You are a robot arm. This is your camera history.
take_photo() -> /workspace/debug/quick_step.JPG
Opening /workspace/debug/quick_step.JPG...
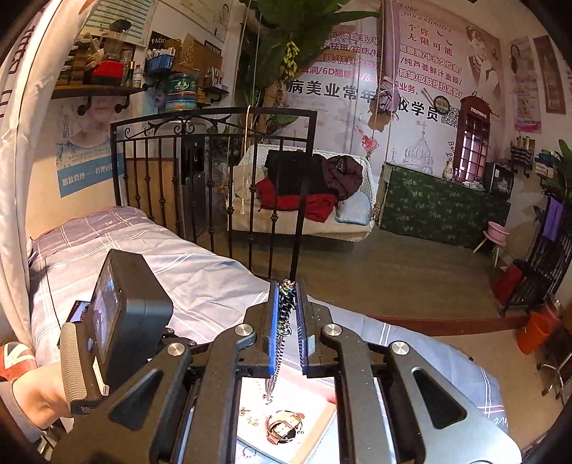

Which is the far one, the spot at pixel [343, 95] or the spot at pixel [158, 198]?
The spot at pixel [343, 95]
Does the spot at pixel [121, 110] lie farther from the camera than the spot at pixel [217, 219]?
No
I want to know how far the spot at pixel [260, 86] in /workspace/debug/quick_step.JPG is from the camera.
5.8 feet
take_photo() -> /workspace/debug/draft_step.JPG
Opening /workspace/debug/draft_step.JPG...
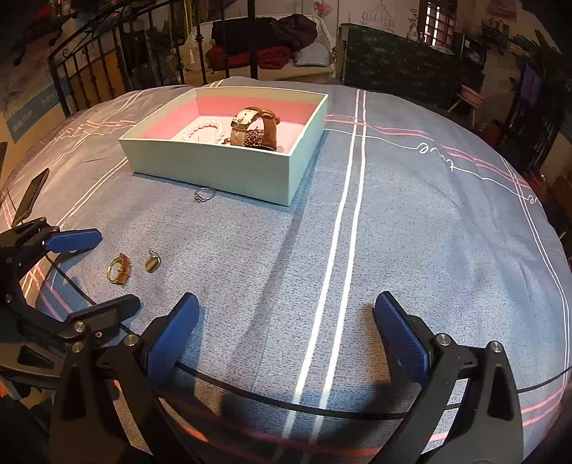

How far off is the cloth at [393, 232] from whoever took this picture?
0.5 feet
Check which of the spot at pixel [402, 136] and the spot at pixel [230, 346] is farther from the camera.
The spot at pixel [402, 136]
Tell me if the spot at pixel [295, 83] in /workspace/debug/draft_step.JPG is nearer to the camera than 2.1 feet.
Yes
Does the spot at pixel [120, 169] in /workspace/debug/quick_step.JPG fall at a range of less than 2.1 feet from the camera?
No
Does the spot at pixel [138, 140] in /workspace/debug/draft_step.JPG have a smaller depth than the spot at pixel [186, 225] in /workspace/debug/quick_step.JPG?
Yes
